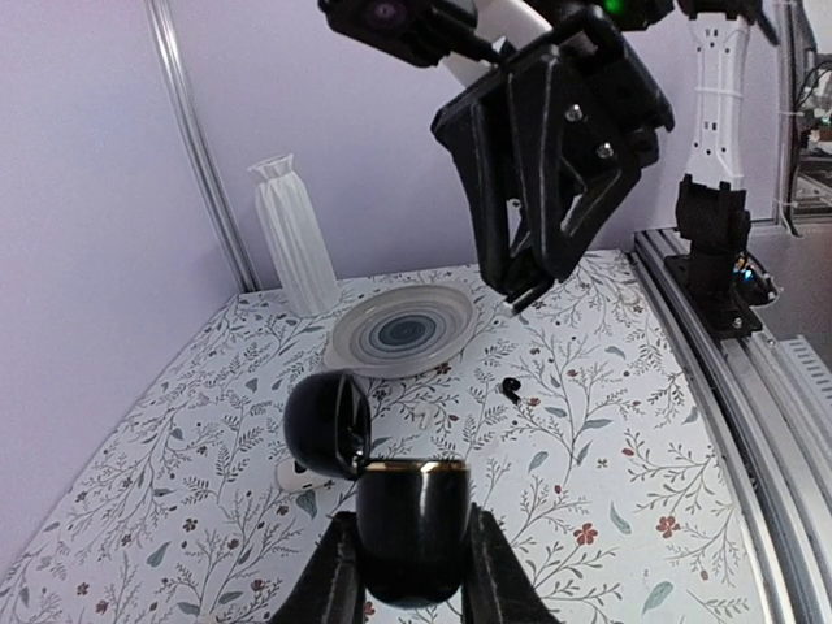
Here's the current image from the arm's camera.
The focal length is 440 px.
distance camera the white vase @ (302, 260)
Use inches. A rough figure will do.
25
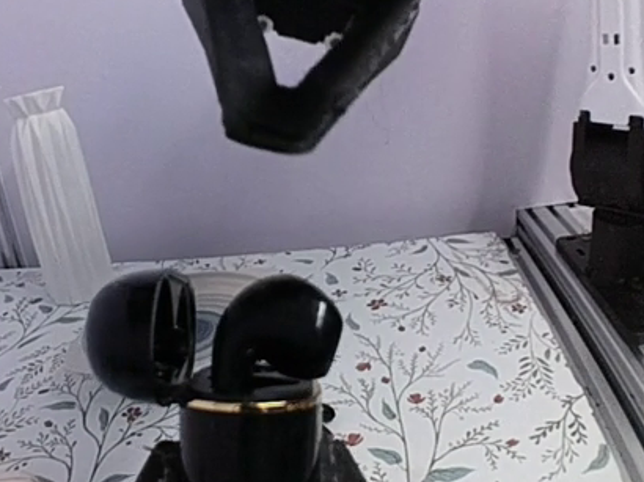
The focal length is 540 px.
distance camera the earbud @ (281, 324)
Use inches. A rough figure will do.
3
